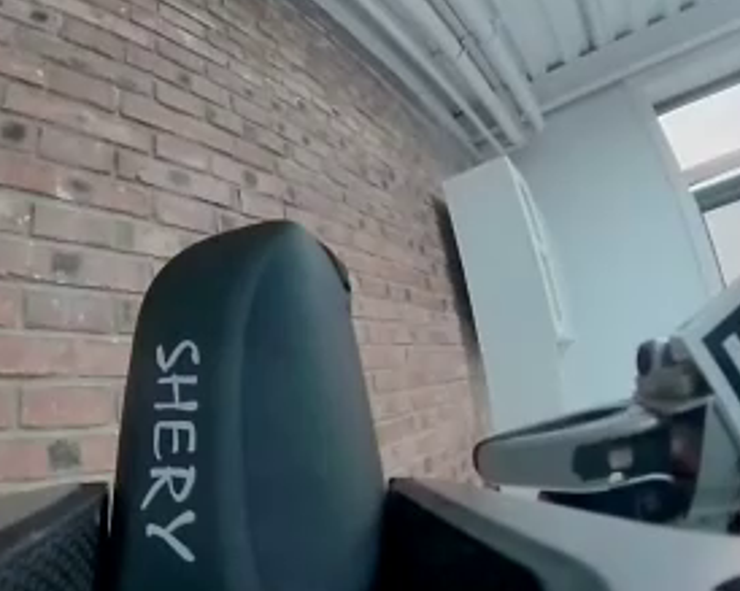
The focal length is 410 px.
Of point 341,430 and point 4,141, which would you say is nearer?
point 341,430

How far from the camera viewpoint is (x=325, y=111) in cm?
109.6

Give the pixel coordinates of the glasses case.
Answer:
[247, 535]

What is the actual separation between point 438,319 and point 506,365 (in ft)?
0.93

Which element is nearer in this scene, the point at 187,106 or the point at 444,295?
the point at 187,106

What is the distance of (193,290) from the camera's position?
0.325ft

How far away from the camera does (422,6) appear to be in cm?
140.7

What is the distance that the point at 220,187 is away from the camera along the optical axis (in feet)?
2.22

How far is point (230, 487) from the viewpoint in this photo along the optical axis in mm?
82

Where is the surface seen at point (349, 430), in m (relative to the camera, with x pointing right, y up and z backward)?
(-0.004, -0.035, -0.104)

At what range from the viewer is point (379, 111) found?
144.8cm

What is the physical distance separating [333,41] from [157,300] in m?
1.52

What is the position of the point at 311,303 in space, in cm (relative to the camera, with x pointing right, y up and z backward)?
(-1.5, -0.2, -10.8)

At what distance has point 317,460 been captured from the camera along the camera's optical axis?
95mm

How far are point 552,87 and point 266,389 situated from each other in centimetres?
303.0

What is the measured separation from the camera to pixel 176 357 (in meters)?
0.09

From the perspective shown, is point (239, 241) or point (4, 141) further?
point (4, 141)

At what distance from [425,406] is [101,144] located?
39.57 inches
